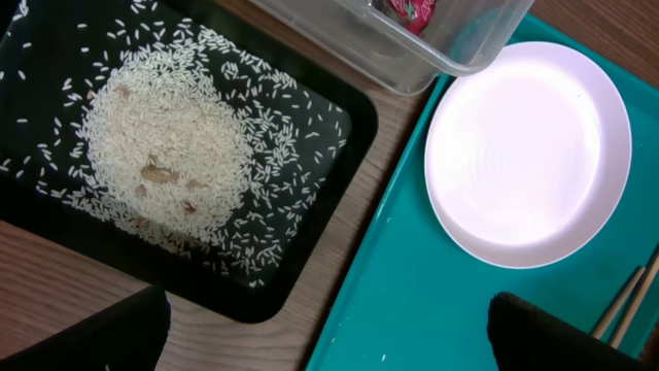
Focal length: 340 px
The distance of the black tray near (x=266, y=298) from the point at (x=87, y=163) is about 171 mm.
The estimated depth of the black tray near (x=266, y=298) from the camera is 271 mm.
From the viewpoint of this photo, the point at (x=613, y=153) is 289 mm away.
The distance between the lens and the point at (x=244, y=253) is 273 mm.
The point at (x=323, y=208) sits 273 mm from the camera.
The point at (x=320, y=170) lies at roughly 274 mm from the camera.
